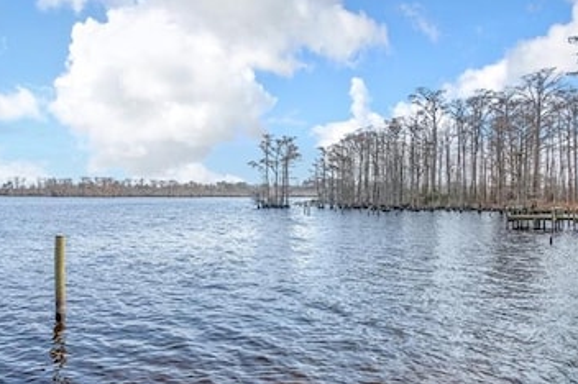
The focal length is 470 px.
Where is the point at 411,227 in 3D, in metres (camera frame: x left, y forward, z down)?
(-9.25, 36.82, 2.78)

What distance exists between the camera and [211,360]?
26.1 ft

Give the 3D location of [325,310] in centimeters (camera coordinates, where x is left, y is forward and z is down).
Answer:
(-87, 1153, 293)

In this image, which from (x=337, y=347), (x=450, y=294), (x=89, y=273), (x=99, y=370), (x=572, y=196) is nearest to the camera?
(x=99, y=370)

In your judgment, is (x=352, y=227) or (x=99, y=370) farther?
(x=352, y=227)

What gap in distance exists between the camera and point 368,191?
222 ft

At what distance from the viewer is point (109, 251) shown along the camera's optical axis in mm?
21994

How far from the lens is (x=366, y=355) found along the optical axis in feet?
27.6

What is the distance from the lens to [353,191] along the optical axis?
7164 cm

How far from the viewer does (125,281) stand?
48.9ft

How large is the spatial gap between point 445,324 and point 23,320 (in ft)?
30.8

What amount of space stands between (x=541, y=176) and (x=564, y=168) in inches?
88.9

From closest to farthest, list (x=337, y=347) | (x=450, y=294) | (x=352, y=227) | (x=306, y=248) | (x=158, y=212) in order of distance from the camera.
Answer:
(x=337, y=347) < (x=450, y=294) < (x=306, y=248) < (x=352, y=227) < (x=158, y=212)

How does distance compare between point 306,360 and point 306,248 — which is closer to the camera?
point 306,360

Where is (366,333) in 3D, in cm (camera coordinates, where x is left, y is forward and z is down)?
(-156, 969, 292)

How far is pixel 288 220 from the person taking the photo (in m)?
47.1

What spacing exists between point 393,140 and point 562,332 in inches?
2197

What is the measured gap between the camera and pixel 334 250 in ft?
76.8

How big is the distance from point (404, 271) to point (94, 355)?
39.0ft

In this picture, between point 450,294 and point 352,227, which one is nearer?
point 450,294

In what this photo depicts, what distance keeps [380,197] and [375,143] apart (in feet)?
25.1

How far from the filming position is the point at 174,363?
7755 millimetres

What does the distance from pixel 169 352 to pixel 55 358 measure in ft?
6.45
